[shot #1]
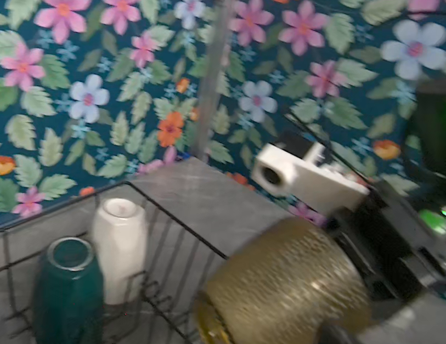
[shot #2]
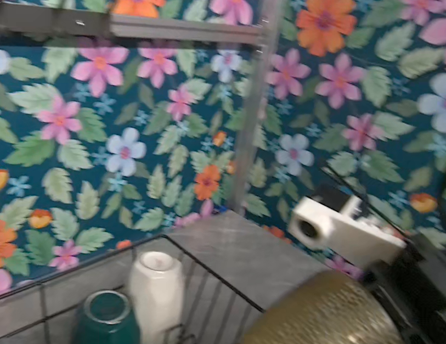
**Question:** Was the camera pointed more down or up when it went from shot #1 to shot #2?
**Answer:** Up

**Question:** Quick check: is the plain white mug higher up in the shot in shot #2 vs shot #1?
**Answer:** No

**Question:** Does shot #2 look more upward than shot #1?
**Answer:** Yes

